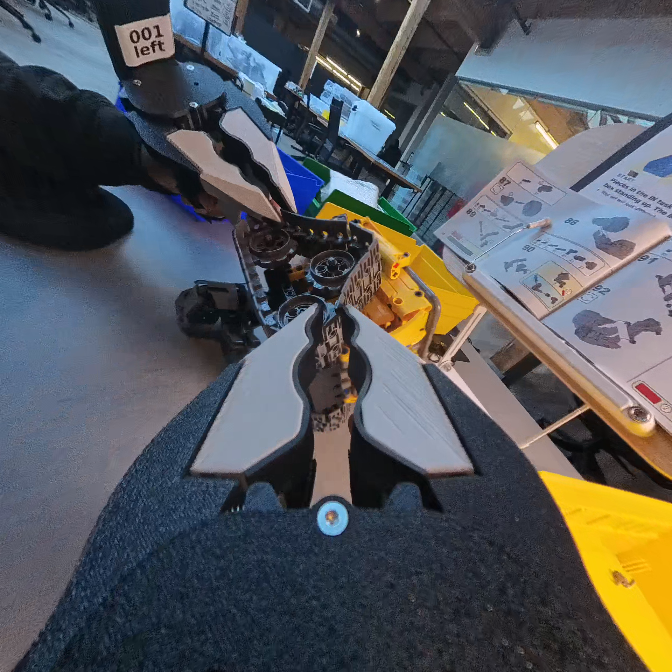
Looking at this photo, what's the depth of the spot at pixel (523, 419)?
19.0 inches
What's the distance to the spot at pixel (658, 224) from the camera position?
9.9 inches
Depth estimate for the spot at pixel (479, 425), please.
2.9 inches
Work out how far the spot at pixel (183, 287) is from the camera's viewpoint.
12.4 inches
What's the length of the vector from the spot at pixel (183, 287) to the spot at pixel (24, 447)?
7.7 inches
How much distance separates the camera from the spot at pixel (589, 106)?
128.7 inches
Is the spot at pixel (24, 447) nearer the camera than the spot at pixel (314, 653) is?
no
